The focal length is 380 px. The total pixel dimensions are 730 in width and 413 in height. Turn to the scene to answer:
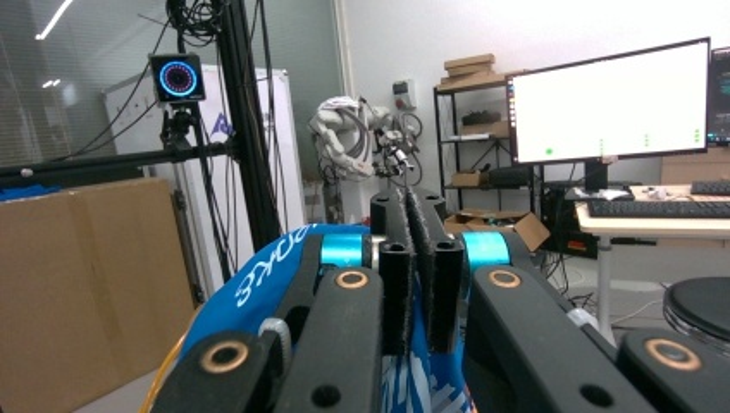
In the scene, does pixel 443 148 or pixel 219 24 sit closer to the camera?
pixel 219 24

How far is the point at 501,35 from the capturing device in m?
2.854

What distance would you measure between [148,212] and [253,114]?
83.0 centimetres

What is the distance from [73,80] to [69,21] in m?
0.334

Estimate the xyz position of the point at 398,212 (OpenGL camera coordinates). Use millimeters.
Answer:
(9, -2, -103)

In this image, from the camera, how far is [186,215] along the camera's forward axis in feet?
6.100

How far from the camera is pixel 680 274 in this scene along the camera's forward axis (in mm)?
1675

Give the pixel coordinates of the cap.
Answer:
[266, 284]

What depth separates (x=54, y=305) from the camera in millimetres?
1473

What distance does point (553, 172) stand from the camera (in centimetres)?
284.3

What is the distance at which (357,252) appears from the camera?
0.087 meters

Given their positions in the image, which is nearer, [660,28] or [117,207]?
[117,207]

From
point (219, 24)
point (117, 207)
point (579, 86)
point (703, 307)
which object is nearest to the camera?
point (703, 307)

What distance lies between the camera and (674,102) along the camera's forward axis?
1251mm

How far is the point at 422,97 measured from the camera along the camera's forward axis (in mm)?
3365

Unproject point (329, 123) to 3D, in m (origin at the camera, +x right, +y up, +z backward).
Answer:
(-0.276, 0.647, -2.929)

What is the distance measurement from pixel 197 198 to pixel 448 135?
224.3cm

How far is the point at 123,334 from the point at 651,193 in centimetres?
223.2
